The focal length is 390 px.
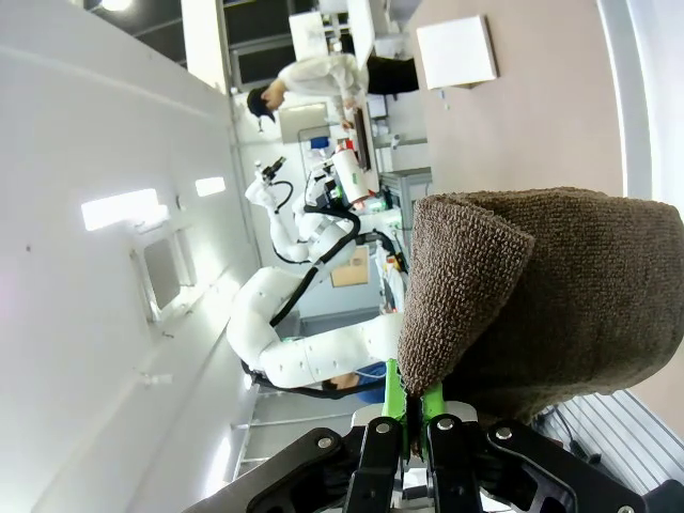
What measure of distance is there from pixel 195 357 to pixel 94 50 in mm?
2753

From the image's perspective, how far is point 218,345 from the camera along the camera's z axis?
3883mm

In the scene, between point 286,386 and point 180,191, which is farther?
point 180,191

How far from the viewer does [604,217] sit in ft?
0.370

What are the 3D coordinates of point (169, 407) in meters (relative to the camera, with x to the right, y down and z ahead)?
(-1.276, 1.066, 2.675)

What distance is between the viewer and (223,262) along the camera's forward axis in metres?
4.500

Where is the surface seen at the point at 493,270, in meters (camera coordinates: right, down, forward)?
(0.043, 0.001, 0.102)

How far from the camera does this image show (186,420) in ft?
9.408

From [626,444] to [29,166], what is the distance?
8.536 feet

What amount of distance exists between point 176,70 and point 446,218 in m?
4.741

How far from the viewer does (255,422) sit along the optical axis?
13.473 feet

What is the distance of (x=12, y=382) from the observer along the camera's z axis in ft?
4.268

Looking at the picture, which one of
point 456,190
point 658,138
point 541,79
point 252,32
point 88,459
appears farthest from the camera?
point 252,32

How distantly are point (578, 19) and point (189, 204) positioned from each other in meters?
3.955

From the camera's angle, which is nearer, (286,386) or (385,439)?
(385,439)

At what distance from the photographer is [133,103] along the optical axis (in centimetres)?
285.0

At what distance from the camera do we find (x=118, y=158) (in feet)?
8.461

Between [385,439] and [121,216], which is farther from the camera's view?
[121,216]

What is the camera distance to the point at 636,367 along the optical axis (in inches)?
4.80

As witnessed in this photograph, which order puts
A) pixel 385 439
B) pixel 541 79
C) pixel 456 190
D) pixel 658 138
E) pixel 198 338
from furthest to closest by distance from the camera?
pixel 198 338 > pixel 456 190 > pixel 541 79 > pixel 658 138 > pixel 385 439

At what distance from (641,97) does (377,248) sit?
2.787m

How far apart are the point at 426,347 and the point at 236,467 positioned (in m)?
4.011

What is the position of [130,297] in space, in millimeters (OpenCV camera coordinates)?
(-1463, 208, 2519)
